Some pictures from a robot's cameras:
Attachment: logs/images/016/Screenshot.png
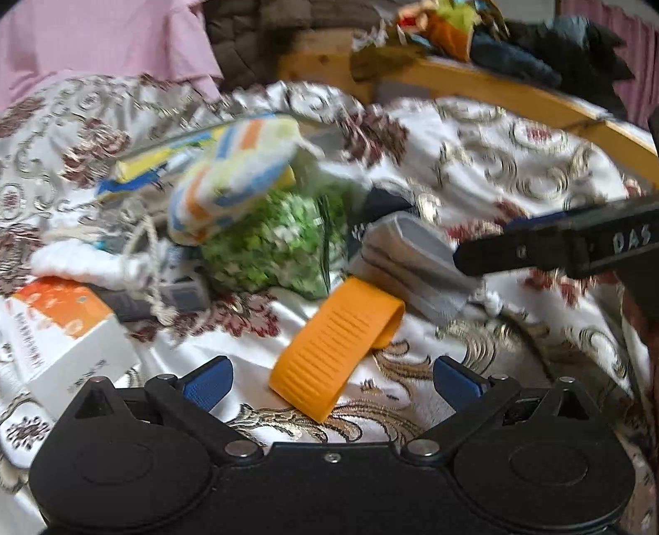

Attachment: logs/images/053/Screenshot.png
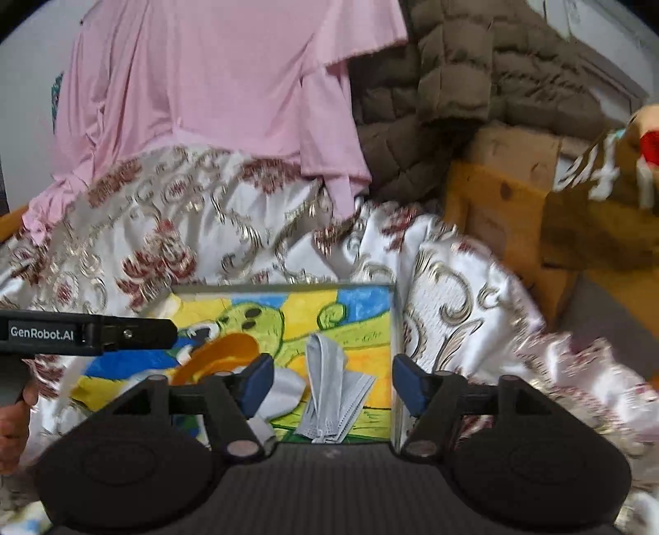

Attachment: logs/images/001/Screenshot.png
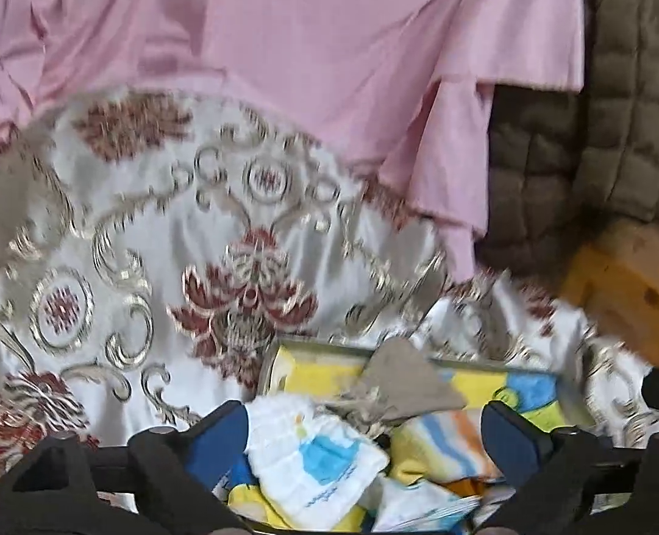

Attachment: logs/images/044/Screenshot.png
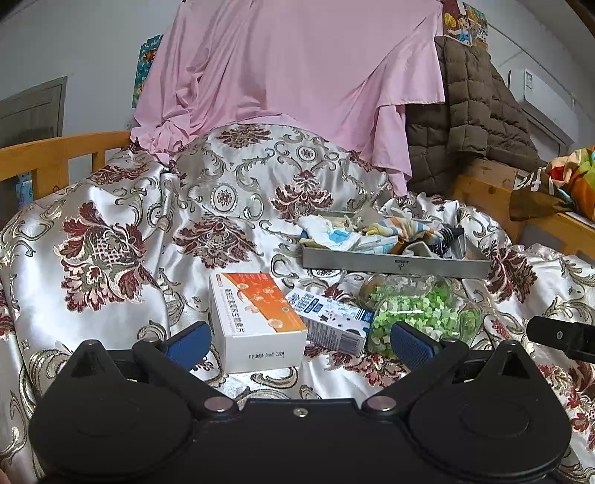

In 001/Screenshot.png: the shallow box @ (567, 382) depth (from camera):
483 mm.
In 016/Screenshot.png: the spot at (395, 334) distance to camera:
213 mm.
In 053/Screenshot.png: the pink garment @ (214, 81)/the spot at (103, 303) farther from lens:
The pink garment @ (214, 81).
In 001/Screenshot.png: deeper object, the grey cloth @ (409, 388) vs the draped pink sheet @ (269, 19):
The draped pink sheet.
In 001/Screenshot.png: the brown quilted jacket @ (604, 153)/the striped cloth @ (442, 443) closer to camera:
The striped cloth.
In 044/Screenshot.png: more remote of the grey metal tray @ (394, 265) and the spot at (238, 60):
The spot at (238, 60).
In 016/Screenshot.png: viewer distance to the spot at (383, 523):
37 mm.
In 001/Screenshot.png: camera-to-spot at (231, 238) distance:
501 mm.
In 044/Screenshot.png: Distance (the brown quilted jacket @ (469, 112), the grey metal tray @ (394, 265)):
627 mm.
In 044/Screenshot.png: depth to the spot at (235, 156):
686 mm.
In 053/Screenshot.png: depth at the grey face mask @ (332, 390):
231 mm.
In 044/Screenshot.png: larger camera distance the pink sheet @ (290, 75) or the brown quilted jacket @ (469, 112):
The pink sheet.
